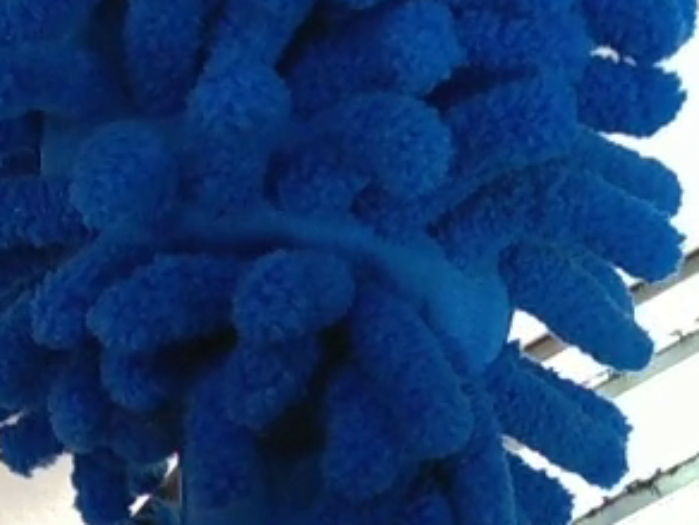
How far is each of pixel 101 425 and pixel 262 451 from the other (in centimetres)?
2.1

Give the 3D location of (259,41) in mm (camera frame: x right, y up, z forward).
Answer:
(-9, 22, 95)

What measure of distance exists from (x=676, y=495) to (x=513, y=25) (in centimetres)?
17.5

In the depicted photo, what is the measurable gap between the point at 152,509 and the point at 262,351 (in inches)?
1.54

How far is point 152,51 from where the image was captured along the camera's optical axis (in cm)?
9.6

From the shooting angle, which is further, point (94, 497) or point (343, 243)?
point (94, 497)

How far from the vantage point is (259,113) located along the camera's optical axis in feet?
0.30

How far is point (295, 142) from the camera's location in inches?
3.77

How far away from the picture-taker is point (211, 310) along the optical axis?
0.10 m

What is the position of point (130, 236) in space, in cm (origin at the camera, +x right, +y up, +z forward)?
(-2.3, 0.3, 9.8)

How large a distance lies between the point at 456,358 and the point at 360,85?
1.19 inches

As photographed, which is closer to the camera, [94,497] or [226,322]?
[226,322]

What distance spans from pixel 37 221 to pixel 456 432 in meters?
0.05

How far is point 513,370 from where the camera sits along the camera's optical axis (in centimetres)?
11.1

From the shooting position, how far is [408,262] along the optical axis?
0.323ft

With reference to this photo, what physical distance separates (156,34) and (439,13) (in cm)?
2.8

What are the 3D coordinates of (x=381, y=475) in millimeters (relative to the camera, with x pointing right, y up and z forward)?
(3, -21, 92)

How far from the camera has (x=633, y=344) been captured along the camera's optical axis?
110 millimetres

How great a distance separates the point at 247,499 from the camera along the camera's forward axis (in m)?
0.10

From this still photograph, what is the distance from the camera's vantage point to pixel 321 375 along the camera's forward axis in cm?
9.7
